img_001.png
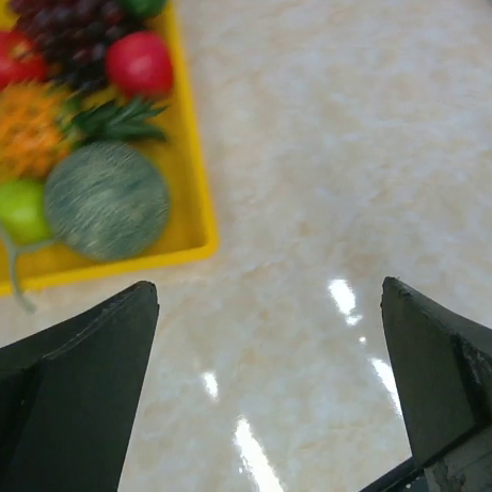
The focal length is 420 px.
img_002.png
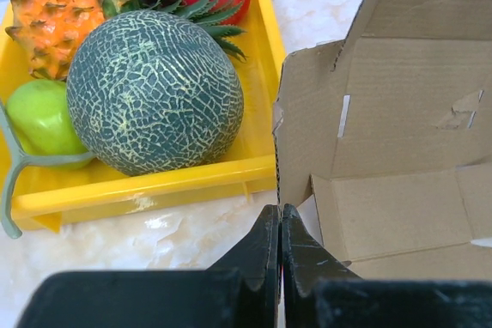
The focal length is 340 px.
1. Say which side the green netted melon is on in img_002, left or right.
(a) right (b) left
(b) left
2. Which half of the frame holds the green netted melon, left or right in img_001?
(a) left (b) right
(a) left
